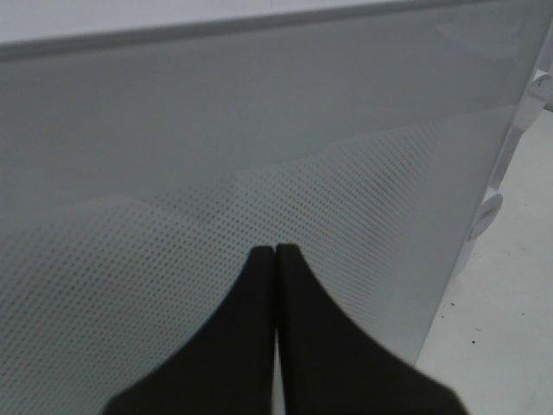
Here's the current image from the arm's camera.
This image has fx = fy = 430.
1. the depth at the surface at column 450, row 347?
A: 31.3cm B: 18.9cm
A
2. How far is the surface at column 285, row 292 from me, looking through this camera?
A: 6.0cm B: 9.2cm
B
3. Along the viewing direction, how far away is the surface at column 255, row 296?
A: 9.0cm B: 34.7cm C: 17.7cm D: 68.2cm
A
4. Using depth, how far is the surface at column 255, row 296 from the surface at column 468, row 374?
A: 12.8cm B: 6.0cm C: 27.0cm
C
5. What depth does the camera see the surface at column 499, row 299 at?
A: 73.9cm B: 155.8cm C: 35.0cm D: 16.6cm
C
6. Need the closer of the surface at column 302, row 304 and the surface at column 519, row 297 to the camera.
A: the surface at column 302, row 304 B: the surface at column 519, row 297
A
